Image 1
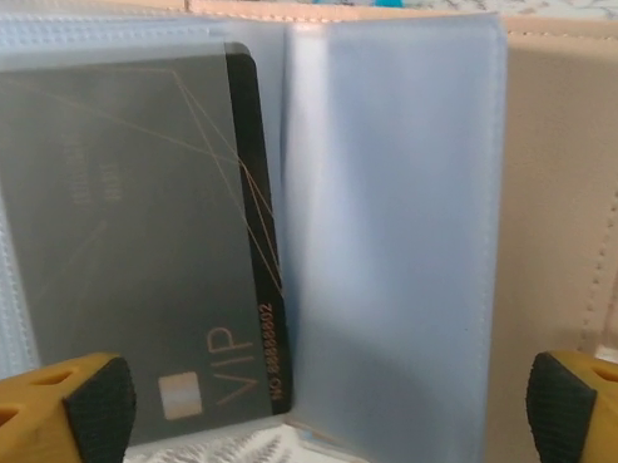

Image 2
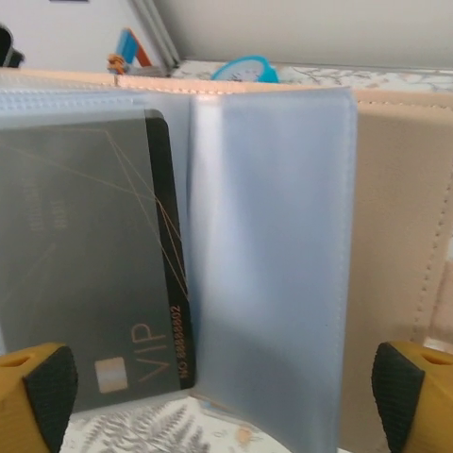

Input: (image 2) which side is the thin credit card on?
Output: Left
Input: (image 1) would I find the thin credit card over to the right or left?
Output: Left
